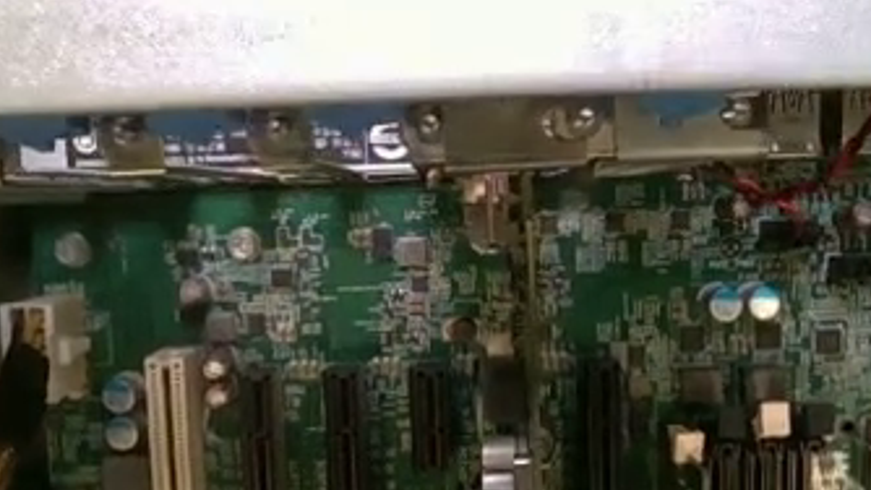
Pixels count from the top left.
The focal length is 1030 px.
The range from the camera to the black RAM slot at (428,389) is 10 in.
